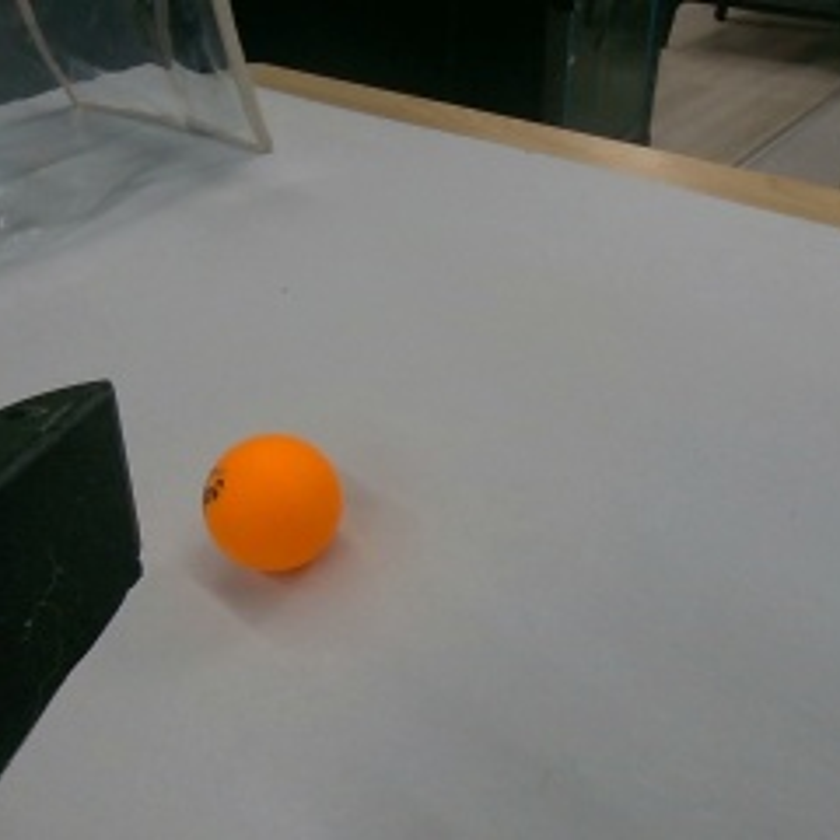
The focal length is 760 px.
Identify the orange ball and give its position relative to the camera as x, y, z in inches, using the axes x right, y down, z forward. (-2.0, 0.8, 8.3)
